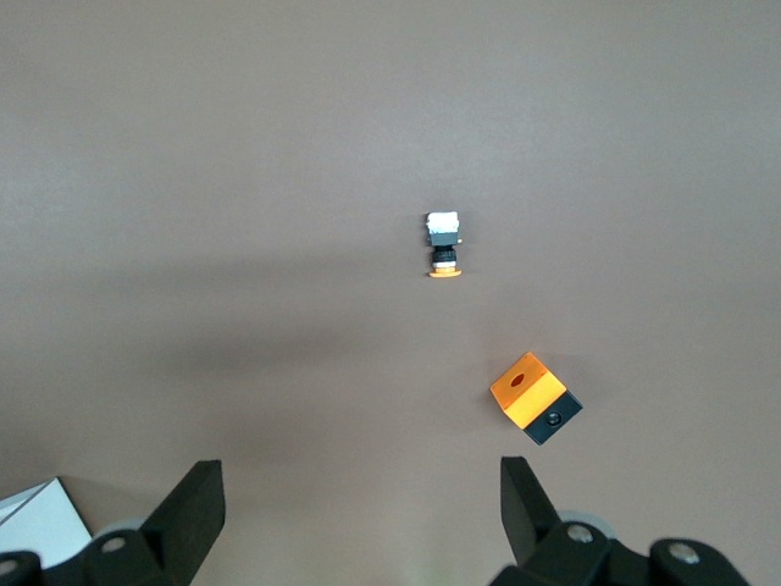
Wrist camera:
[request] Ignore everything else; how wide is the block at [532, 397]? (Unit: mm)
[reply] 93 mm.
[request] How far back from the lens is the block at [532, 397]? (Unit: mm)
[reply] 542 mm.
